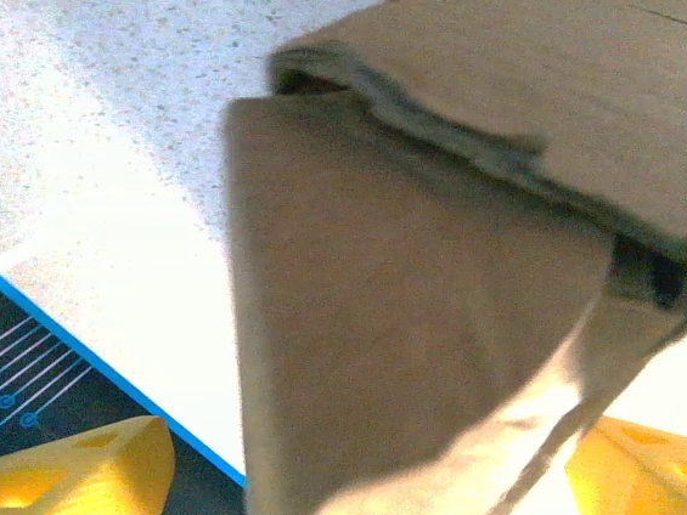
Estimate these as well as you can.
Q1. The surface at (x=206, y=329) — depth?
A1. 43.2 cm

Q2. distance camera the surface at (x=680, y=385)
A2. 22.8 cm

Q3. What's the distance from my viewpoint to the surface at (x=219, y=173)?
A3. 30.7 cm

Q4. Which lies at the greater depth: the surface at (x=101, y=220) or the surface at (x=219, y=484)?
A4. The surface at (x=219, y=484)

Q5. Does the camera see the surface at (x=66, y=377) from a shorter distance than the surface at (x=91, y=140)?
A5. No

